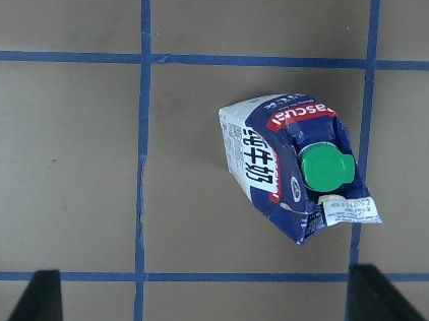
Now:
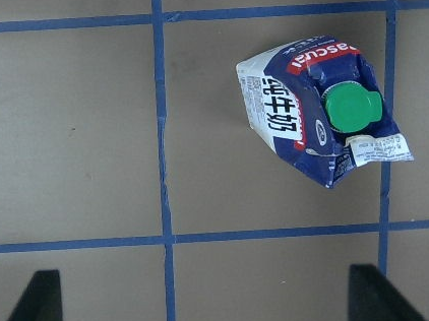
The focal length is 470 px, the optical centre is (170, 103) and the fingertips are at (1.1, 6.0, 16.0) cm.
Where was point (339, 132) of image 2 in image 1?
[313, 190]
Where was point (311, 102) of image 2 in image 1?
[288, 159]
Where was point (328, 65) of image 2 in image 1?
[306, 125]
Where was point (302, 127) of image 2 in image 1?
[278, 181]
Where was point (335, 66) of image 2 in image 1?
[313, 126]
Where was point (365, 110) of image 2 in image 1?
[338, 172]
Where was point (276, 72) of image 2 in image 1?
[256, 125]
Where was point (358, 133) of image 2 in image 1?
[330, 193]
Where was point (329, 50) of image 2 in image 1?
[308, 110]
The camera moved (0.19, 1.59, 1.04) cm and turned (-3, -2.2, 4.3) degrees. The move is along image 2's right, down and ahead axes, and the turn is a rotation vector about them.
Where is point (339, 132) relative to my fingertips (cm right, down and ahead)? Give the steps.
In image 1: (313, 190)
Lens distortion: small
Without the rotation = (313, 190) rotated by (3, 2.2, -4.3) degrees = (337, 154)
Disparity in y = 154 − 132 = 22 px
Pixels from centre = 154 − 103 = 51 px
Depth = (focal length × move down − pixels from centre × move ahead) ÷ disparity = (470 × 1.59 − 51 × 1.04) ÷ 22 = (747.3 − 53.04) ÷ 22 = 694.26 ÷ 22 = 31.6 cm
Right of the camera = (x − centre x) × depth ÷ focal length = (339 − 170) × 31.6 ÷ 470 = 11.4 cm
Down from the camera = (y − centre y) × depth ÷ focal length = (132 − 103) × 31.6 ÷ 470 = 1.9 cm
Offset = (right, down, depth) − fingertips = (11.4, 1.9, 31.6) − (1.1, 6.0, 16.0) = (10.3, -4.1, 15.6) cm
Would the fingertips close on that exact spot? no
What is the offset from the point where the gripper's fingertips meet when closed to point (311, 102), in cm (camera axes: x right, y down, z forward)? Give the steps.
In image 1: (288, 159)
Lens distortion: small
Without the rotation = (288, 159) rotated by (3, 2.2, -4.3) degrees = (310, 125)
Disparity in y = 125 − 102 = 23 px
Pixels from centre = 125 − 103 = 22 px
Depth = (focal length × move down − pixels from centre × move ahead) ÷ disparity = (470 × 1.59 − 22 × 1.04) ÷ 23 = (747.3 − 22.88) ÷ 23 = 724.42 ÷ 23 = 31.5 cm
Right of the camera = (x − centre x) × depth ÷ focal length = (311 − 170) × 31.5 ÷ 470 = 9.4 cm
Down from the camera = (y − centre y) × depth ÷ focal length = (102 − 103) × 31.5 ÷ 470 = -0.1 cm
Offset = (right, down, depth) − fingertips = (9.4, -0.1, 31.5) − (1.1, 6.0, 16.0) = (8.3, -6.1, 15.5) cm
Would the fingertips close on that exact spot? no
